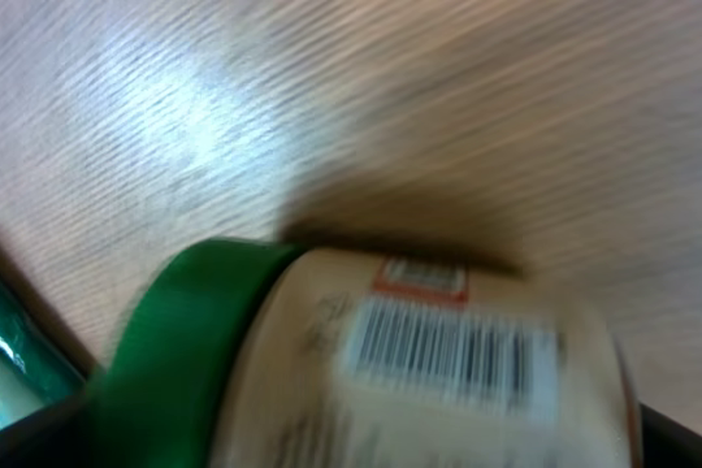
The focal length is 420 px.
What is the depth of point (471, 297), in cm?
7.7
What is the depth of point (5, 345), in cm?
15.7
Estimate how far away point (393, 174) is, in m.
0.10
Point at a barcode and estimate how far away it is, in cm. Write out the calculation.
Position in the image: (476, 358)
Endpoints: (352, 336), (556, 372)
Apparent size = sqrt((556 - 352)**2 + (372 - 336)**2) = 207 px
Actual size ~ 3.2 cm
Depth = focal length * actual size / apparent size = 420 * 3.2 / 207 = 6.5 cm
